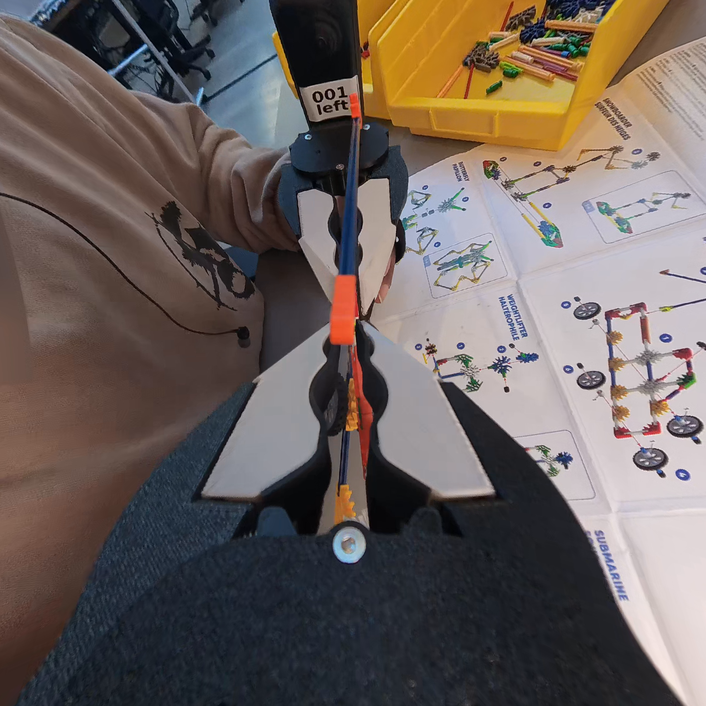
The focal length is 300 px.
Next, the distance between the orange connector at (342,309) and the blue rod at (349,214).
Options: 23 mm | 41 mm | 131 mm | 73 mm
73 mm
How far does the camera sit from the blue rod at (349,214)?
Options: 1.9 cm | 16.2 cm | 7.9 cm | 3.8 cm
16.2 cm
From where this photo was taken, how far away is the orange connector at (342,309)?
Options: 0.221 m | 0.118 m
0.118 m
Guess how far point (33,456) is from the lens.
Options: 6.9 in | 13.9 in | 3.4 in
6.9 in
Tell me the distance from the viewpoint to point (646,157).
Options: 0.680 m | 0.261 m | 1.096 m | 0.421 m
0.261 m
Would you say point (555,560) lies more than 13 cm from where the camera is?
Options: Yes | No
No
